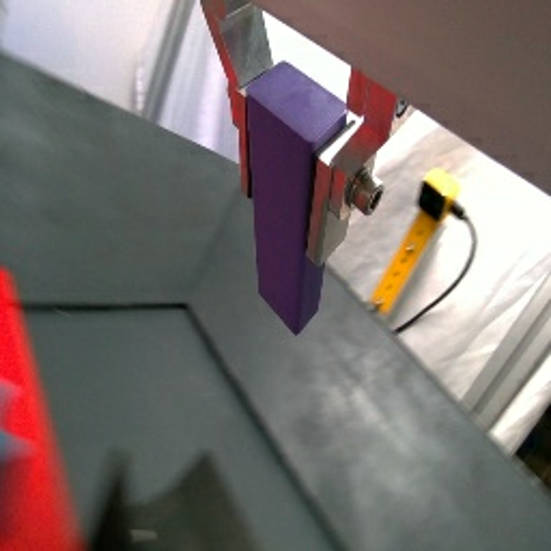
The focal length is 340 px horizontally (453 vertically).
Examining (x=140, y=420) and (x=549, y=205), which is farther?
(x=549, y=205)

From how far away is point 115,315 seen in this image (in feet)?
1.44

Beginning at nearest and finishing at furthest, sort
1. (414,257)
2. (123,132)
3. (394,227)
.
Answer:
(123,132)
(414,257)
(394,227)

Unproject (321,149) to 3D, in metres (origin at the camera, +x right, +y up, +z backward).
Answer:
(0.017, 0.031, -0.107)

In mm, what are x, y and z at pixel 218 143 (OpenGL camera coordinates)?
(-147, 294, -978)

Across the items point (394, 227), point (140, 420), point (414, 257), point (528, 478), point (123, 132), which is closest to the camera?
point (140, 420)

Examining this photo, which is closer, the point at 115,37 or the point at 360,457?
the point at 360,457

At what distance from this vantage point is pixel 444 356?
526 mm

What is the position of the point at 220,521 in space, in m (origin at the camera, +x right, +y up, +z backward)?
(-0.042, -0.160, -0.293)

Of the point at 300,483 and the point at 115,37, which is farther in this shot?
the point at 115,37

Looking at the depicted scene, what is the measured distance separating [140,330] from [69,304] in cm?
8.7

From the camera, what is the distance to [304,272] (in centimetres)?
14.8

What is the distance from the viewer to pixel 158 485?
31.3 cm

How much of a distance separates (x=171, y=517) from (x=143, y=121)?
39.3cm

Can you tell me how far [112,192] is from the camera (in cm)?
44.4

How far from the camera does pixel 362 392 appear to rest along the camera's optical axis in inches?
17.43

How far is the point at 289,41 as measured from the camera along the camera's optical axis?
691 millimetres

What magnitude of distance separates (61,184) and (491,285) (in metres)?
0.59

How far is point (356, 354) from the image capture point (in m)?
0.47

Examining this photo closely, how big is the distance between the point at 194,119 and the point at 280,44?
0.35m

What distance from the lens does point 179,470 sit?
1.101 feet

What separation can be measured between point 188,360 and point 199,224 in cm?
18.1

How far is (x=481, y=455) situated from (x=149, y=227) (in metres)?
0.48
